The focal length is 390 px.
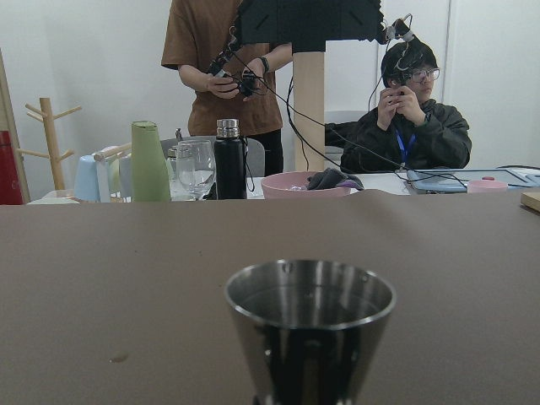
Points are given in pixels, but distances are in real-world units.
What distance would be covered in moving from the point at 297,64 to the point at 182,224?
2.653 ft

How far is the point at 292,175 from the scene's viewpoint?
924 millimetres

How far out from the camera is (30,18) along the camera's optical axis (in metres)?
2.341

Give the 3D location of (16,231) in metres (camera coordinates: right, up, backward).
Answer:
(-0.359, -0.038, -0.553)

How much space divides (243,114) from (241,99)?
57mm

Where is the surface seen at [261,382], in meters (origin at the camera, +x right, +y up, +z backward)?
(-0.005, -0.090, -0.198)

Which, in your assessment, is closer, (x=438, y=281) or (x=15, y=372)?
(x=15, y=372)

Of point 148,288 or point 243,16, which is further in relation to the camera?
point 243,16

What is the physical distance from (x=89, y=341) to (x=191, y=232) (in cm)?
24.0

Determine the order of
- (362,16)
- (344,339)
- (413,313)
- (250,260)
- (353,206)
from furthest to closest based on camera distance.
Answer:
(362,16) > (353,206) > (250,260) > (413,313) > (344,339)

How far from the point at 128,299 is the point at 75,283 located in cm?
7.4

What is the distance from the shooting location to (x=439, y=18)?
2.443 meters

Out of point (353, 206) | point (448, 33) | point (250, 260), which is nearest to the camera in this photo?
point (250, 260)

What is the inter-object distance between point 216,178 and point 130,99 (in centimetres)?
188.0

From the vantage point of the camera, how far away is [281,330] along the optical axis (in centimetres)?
17.2

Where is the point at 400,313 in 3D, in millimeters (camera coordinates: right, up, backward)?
(106, -88, -319)

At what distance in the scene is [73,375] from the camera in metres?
0.260

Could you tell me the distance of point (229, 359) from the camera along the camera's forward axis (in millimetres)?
271

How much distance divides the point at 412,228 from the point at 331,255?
14.1 centimetres

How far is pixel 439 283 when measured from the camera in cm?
36.7

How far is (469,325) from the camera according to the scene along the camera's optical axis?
30.0 cm

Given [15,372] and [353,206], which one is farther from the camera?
[353,206]

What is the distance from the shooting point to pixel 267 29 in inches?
45.91
